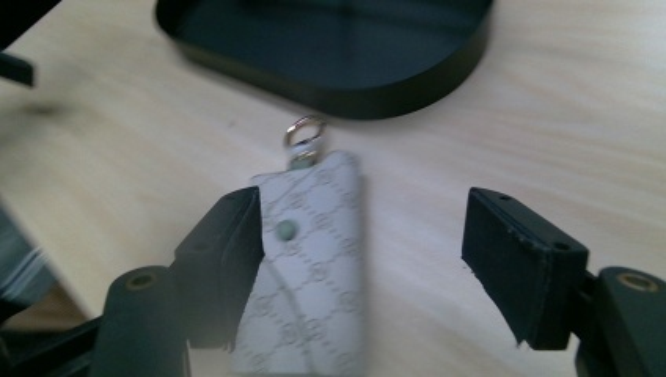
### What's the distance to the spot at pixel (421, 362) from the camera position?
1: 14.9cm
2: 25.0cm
1

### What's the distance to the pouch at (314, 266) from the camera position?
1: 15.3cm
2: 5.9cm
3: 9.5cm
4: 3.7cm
1

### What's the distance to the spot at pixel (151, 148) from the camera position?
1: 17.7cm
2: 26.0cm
2

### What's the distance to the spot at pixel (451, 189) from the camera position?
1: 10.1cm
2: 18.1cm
2

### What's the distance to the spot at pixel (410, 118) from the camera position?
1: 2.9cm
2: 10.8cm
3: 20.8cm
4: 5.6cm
3

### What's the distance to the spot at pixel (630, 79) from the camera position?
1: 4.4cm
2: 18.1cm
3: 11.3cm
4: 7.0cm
2

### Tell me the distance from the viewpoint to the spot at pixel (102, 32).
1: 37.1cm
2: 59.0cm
1

